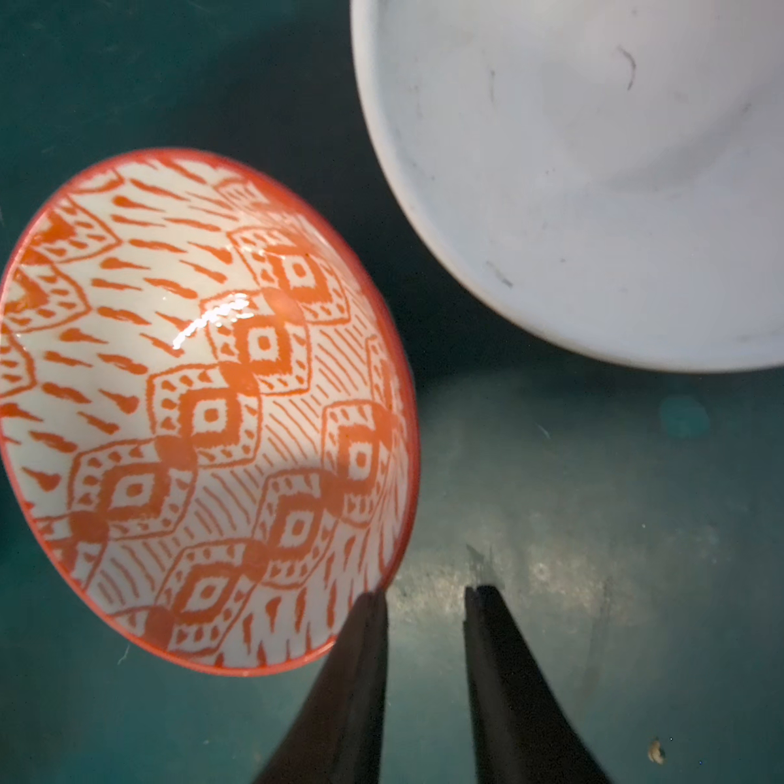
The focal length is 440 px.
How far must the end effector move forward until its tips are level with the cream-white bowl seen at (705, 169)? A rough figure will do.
5cm
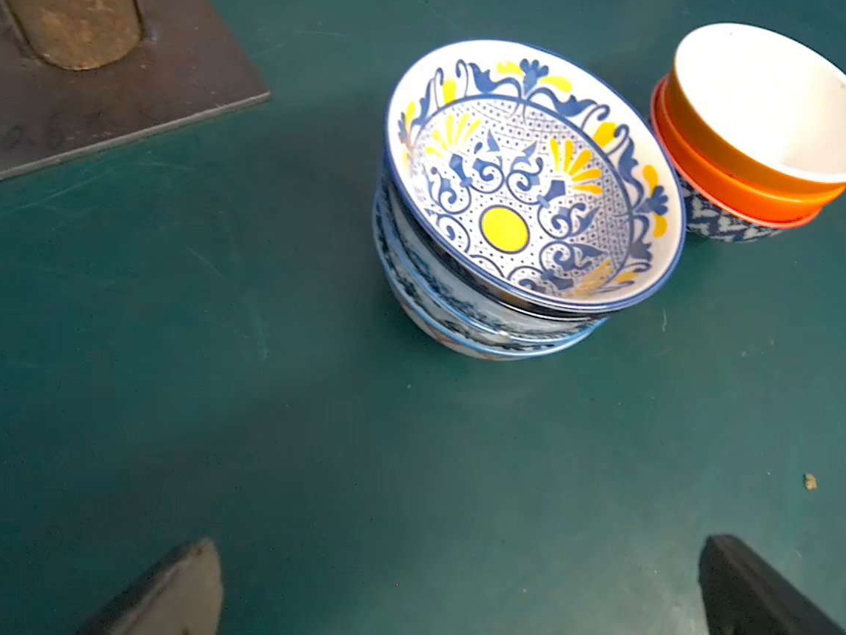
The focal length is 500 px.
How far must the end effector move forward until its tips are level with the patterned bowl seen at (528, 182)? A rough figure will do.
16cm
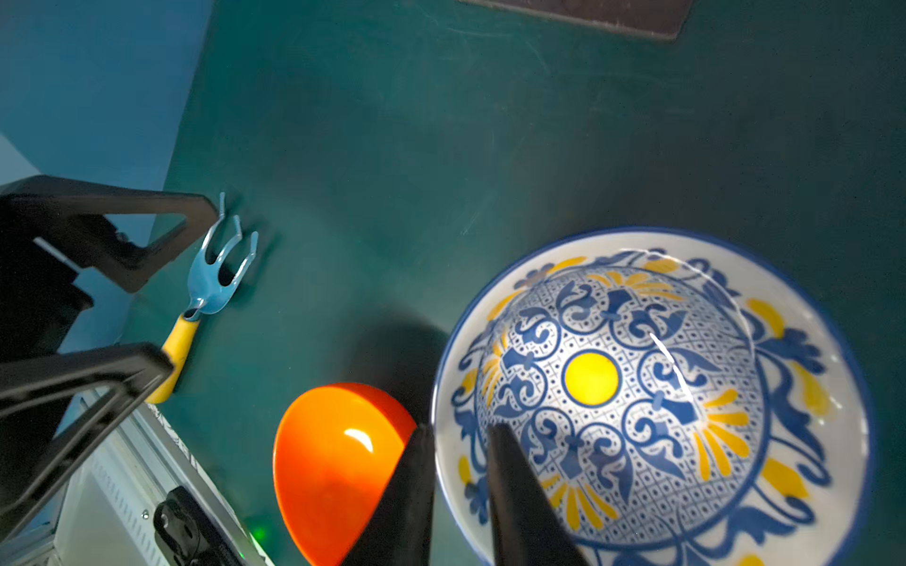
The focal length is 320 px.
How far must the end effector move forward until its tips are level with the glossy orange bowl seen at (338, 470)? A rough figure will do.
9cm
